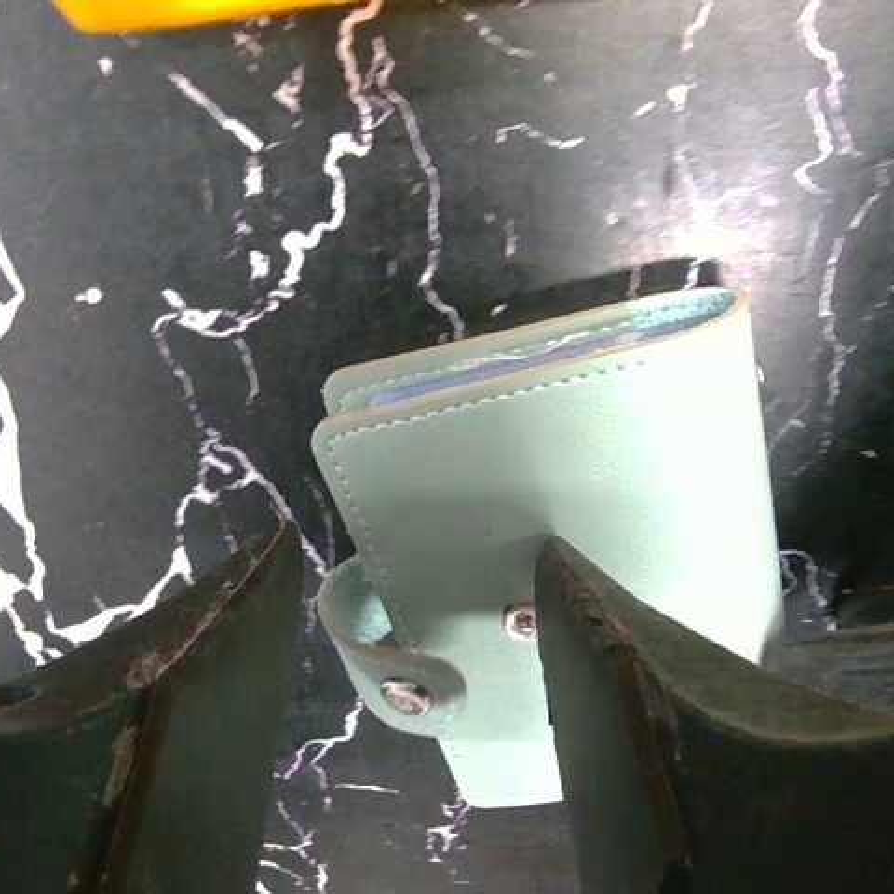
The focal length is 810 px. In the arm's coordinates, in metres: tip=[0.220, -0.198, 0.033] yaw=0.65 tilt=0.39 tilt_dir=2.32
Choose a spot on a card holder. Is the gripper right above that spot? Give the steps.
Card holder: at (568, 427)
Where the gripper would land: (412, 550)
Error right in the picture ≈ 0.027 m
Error up in the picture ≈ 0.026 m
Picture right, in the arm's axes = (cos(yaw), sin(yaw)) = (cos(0.65), sin(0.65)) = (0.796, 0.605)
Picture up, in the arm's axes = (-sin(yaw), cos(yaw)) = (-0.605, 0.796)
Move = error right × picture right + error up × picture up = 0.027 × (0.796, 0.605) + 0.026 × (-0.605, 0.796) = (0.006, 0.037) m
Goal = tip + move = (0.220, -0.198) + (0.006, 0.037) = (0.226, -0.161) m
Length of the move = √(0.006² + 0.037²) = 0.037 m
Lined up (within 0.02 m)? 0.037 ≥ 0.02, so no
